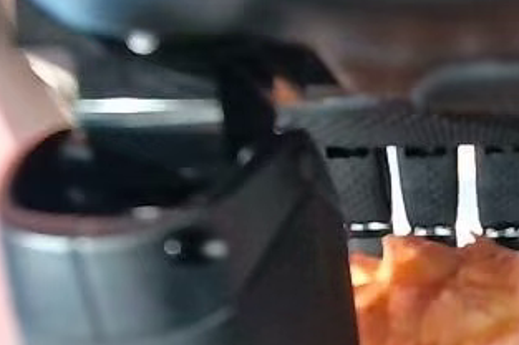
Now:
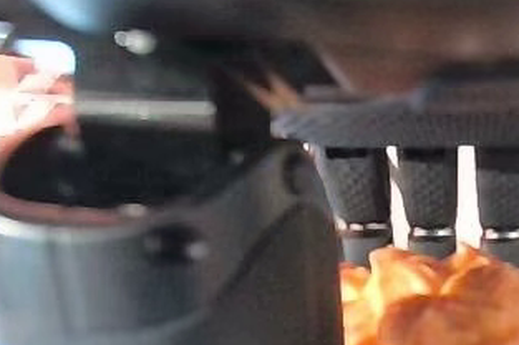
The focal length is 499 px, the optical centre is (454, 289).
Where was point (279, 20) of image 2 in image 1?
on the gripper
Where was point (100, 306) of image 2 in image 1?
moved
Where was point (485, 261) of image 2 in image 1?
moved
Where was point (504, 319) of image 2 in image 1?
moved
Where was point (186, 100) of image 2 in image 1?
moved
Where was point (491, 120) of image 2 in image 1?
on the gripper
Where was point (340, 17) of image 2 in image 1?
on the gripper
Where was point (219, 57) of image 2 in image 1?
on the gripper
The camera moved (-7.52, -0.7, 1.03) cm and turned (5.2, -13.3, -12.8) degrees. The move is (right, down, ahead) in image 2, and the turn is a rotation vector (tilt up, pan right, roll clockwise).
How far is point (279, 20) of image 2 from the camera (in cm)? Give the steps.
In image 1: it moves with the camera, so can't triangulate
Depth by eye ≈ 4.5 cm
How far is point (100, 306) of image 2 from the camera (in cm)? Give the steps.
In image 1: it moved, so can't triangulate
Depth by eye ≈ 4.1 cm
